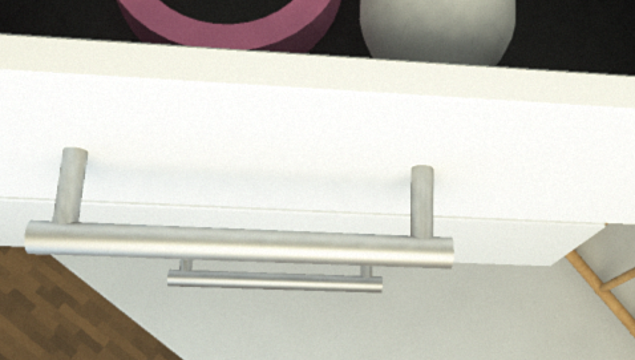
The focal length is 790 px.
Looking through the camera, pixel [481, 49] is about 29.8 centimetres away.
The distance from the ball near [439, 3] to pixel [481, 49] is 2.5 centimetres.
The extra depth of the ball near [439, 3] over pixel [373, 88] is 7.0 centimetres.
